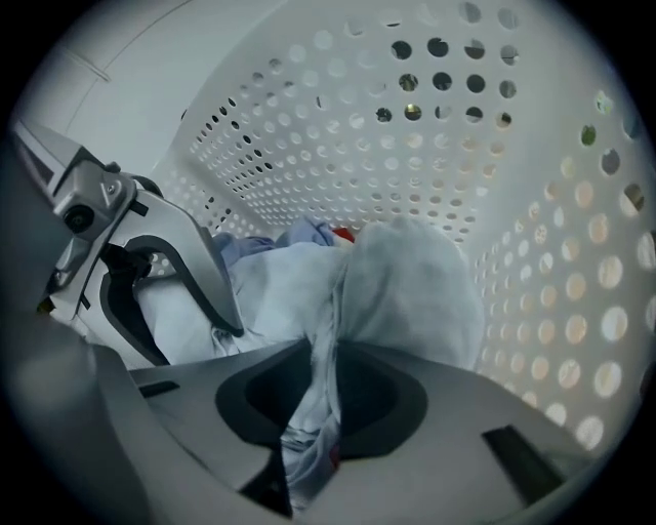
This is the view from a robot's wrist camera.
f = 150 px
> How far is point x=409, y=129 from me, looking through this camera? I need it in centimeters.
7.0 centimeters from the camera.
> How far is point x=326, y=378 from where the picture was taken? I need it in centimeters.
9.4 centimeters from the camera.
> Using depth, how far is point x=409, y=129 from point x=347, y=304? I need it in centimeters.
roughly 12.3 centimeters
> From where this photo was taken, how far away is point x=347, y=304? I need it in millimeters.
I'd estimate 110 millimeters.
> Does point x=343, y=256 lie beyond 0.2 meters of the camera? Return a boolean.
False
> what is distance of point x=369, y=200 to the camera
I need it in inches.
That's 5.3 inches.
